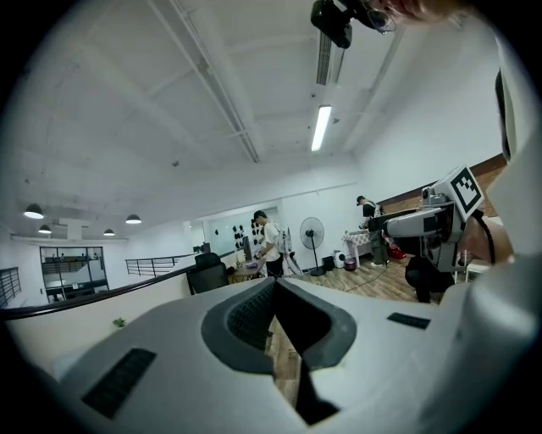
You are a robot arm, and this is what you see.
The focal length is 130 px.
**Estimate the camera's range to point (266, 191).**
About 363.3 cm

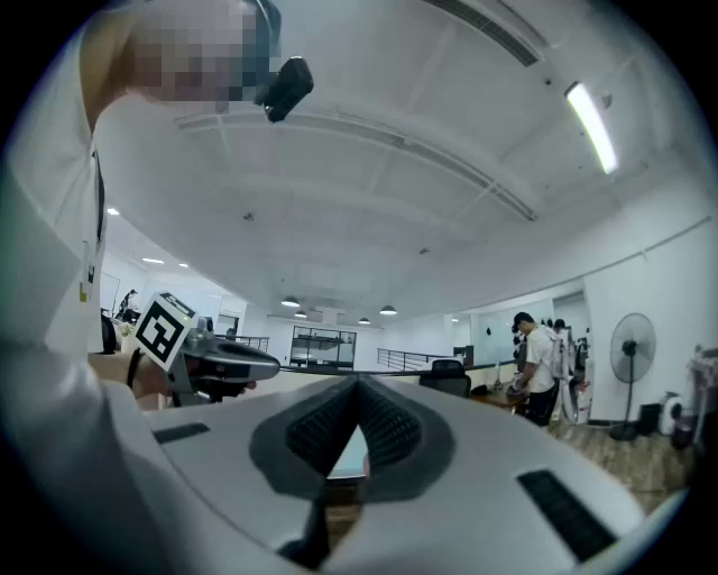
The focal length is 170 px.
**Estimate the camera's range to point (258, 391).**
About 114.9 cm

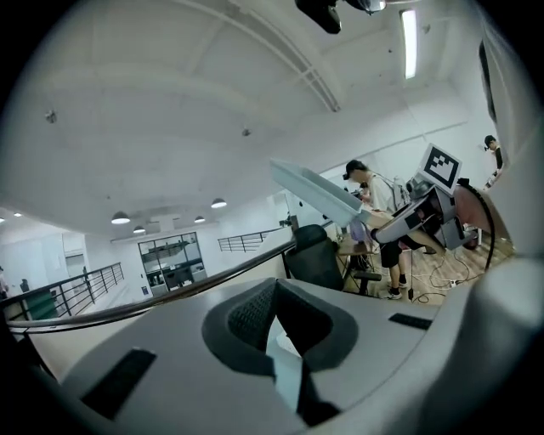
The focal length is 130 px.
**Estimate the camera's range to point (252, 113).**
About 236.7 cm

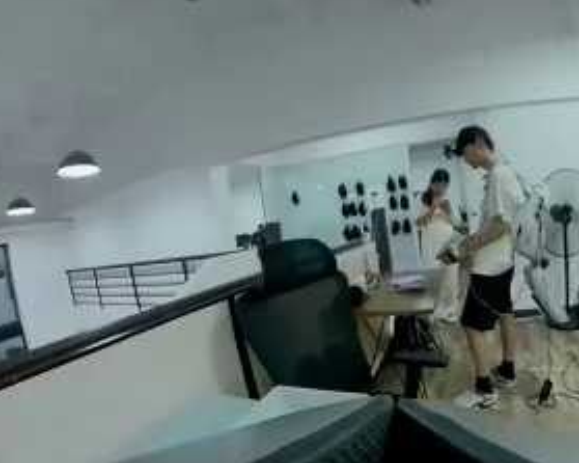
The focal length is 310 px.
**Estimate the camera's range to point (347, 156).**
About 529.4 cm

